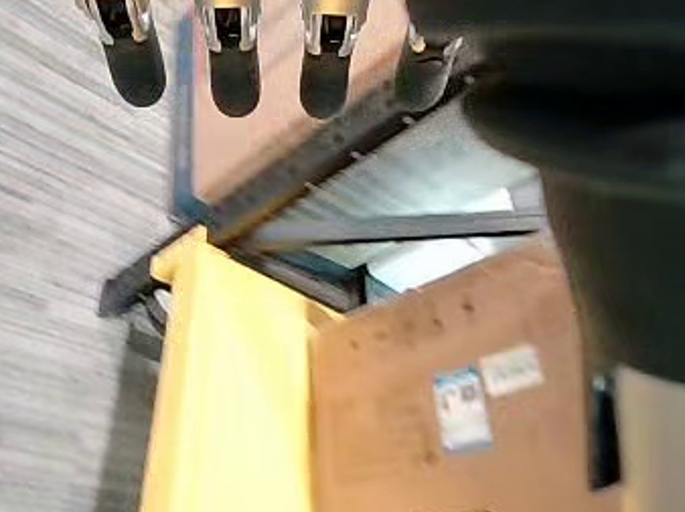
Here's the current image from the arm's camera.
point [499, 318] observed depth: 50.5 cm.
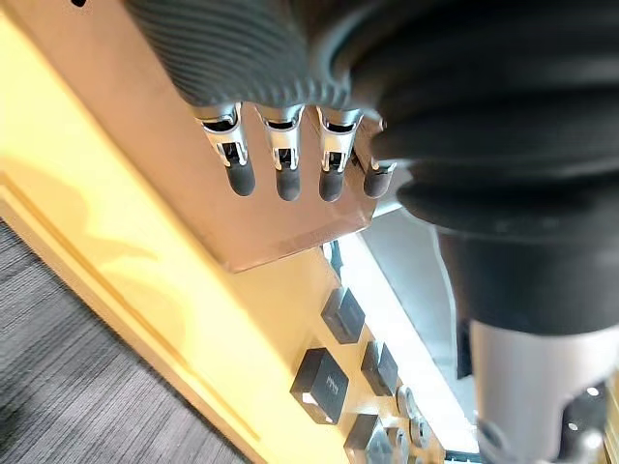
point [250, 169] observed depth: 15.7 cm.
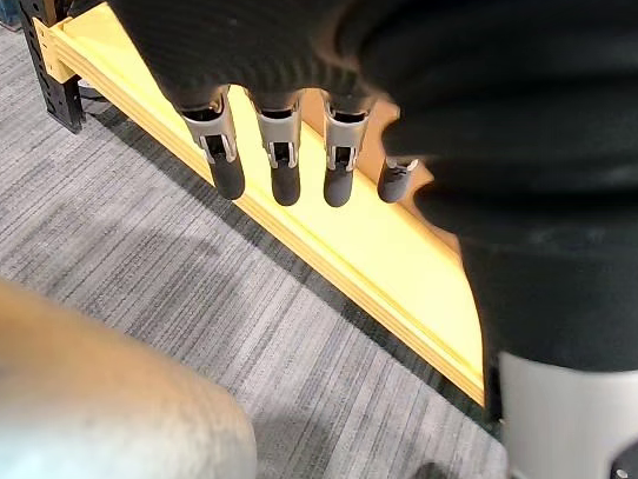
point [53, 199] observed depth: 51.1 cm.
